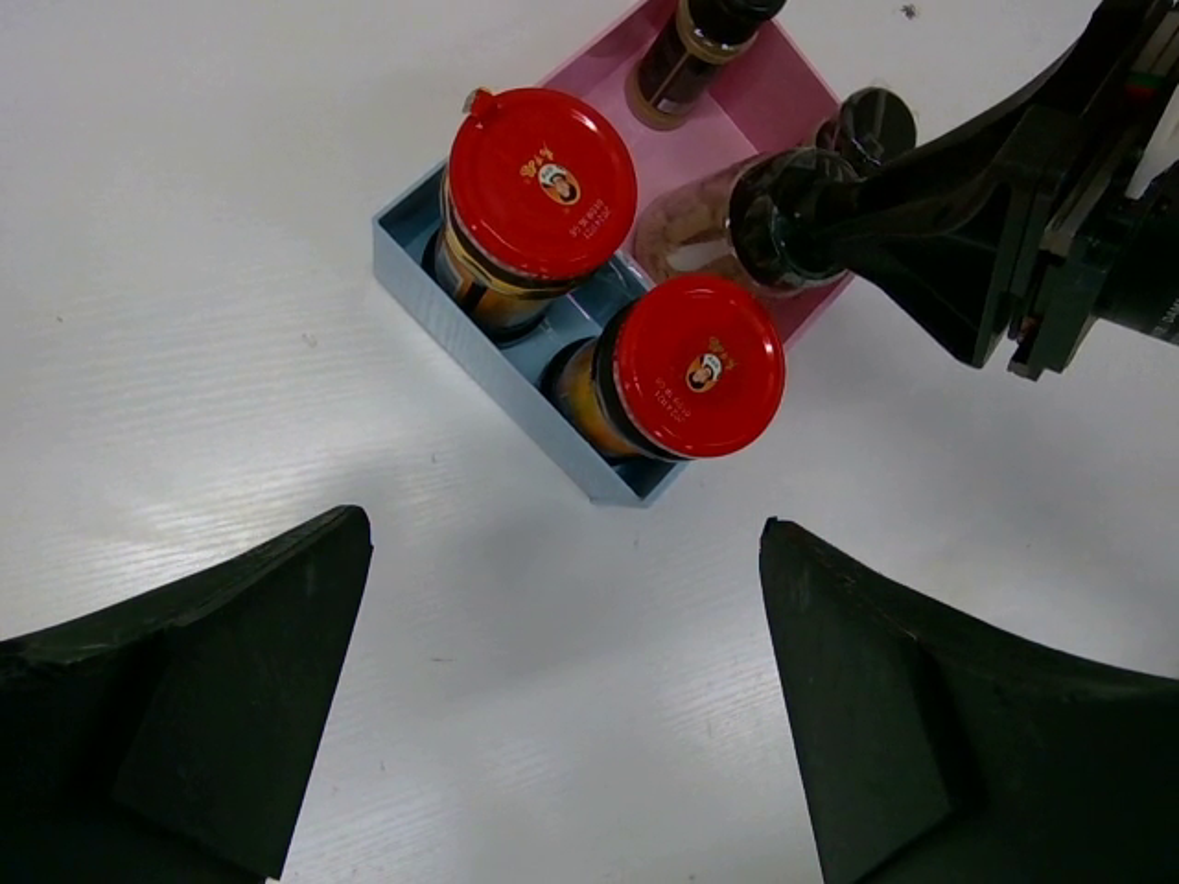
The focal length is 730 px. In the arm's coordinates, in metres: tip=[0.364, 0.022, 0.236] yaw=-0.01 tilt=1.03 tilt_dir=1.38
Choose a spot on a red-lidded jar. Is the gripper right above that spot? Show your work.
Red-lidded jar: pixel (538, 185)
Spot straight below the gripper: (451, 533)
Error right in the picture ≈ 0.010 m
Error up in the picture ≈ 0.114 m
Picture right, in the arm's axes = (cos(yaw), sin(yaw)) = (cos(-0.01), sin(-0.01)) = (1.000, -0.010)
Picture up, in the arm's axes = (-sin(yaw), cos(yaw)) = (0.010, 1.000)
Move = error right · picture right + error up · picture up = 0.010 · (1.000, -0.010) + 0.114 · (0.010, 1.000) = (0.011, 0.114) m
Target = tip + move = (0.364, 0.022) + (0.011, 0.114) = (0.375, 0.136) m
Distance to move = √(0.011² + 0.114²) = 0.115 m
Lined up (within 0.02 m)? 0.115 ≥ 0.02, so no
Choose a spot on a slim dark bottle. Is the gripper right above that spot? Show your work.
Slim dark bottle: pixel (706, 35)
Spot straight below the gripper: (451, 533)
Error right in the picture ≈ 0.098 m
Error up in the picture ≈ 0.227 m
Picture right, in the arm's axes = (cos(yaw), sin(yaw)) = (cos(-0.01), sin(-0.01)) = (1.000, -0.010)
Picture up, in the arm's axes = (-sin(yaw), cos(yaw)) = (0.010, 1.000)
Move = error right · picture right + error up · picture up = 0.098 · (1.000, -0.010) + 0.227 · (0.010, 1.000) = (0.100, 0.226) m
Target = tip + move = (0.364, 0.022) + (0.100, 0.226) = (0.464, 0.248) m
Distance to move = √(0.100² + 0.226²) = 0.247 m
Lined up (within 0.02 m)? 0.247 ≥ 0.02, so no
